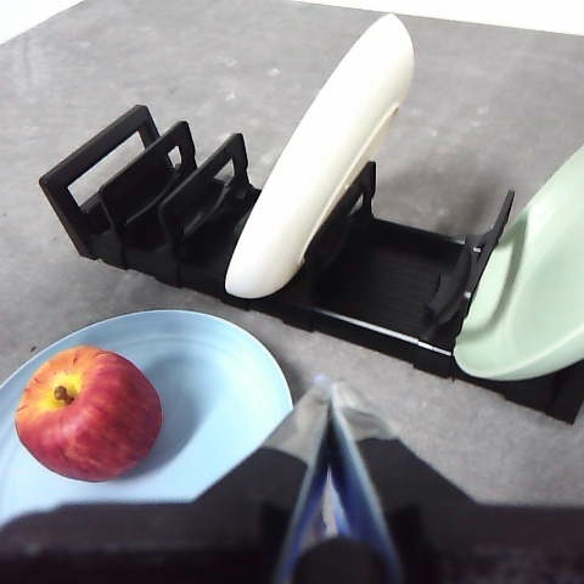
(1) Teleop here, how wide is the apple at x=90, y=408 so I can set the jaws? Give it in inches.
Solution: about 3.0 in
